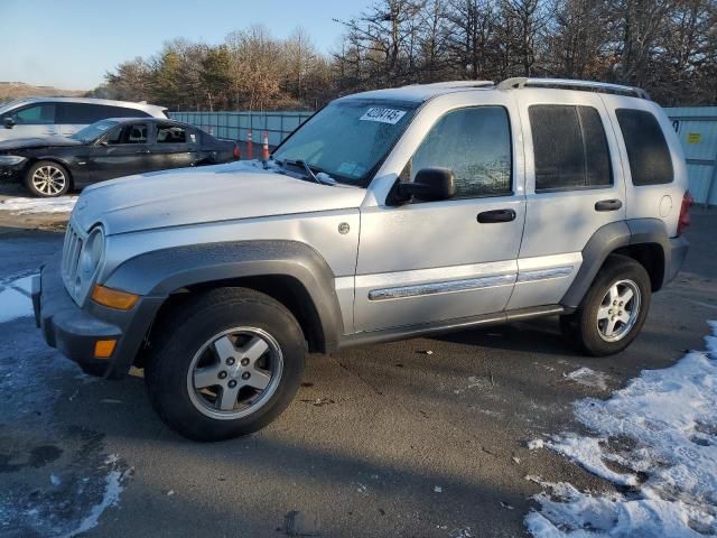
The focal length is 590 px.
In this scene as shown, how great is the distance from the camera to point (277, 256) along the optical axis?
300 cm

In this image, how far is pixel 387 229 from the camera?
10.9 ft

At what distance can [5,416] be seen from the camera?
10.8 feet

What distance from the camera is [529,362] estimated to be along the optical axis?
4.39 m

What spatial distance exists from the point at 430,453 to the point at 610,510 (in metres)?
0.90

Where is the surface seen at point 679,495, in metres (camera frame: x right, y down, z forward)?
(1.56, 1.10, 2.86)

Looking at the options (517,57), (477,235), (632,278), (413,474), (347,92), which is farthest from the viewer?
(347,92)

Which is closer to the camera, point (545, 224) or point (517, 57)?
point (545, 224)

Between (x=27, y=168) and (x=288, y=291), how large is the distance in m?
9.00

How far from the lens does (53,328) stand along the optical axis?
2924 mm

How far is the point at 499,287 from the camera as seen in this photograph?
3795 millimetres

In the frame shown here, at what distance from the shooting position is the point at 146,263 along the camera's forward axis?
279 cm

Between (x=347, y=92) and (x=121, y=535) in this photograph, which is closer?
(x=121, y=535)

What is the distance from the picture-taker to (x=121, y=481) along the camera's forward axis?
9.21ft

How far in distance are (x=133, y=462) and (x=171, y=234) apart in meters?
1.16

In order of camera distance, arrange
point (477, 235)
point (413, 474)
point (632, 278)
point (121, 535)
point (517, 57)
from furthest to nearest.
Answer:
point (517, 57) → point (632, 278) → point (477, 235) → point (413, 474) → point (121, 535)

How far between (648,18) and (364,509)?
71.2 feet

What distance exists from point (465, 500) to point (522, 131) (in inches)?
90.0

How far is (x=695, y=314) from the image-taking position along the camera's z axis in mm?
5688

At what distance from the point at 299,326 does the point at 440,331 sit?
3.16 ft

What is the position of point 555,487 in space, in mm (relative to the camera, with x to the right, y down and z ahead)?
(966, 1070, 2885)

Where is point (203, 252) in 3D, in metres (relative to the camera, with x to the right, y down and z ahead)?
(-0.76, -0.08, 2.89)

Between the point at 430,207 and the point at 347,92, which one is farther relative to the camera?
the point at 347,92
